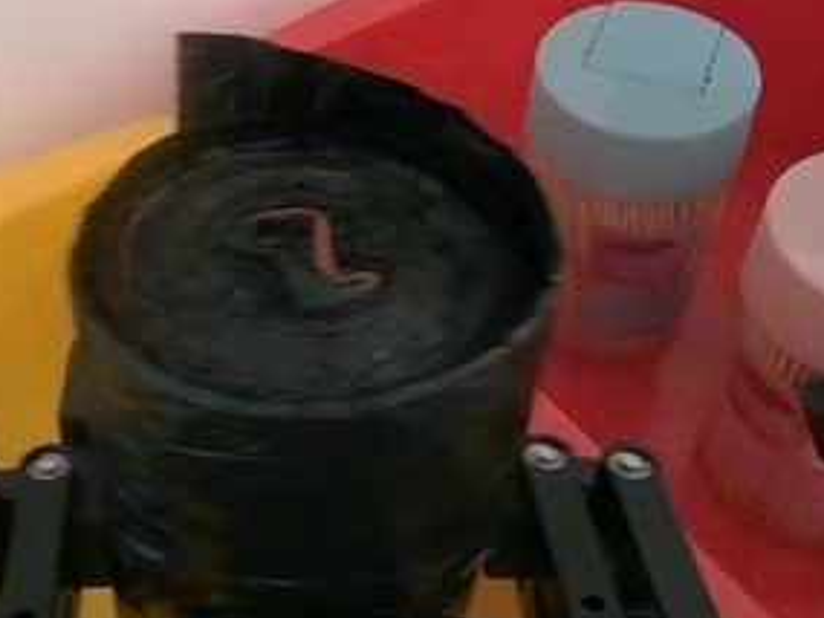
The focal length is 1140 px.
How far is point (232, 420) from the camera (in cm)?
10.8
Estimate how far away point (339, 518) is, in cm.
11.5
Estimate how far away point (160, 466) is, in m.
0.117
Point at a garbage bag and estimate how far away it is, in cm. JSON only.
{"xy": [302, 313], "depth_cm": 11.6}
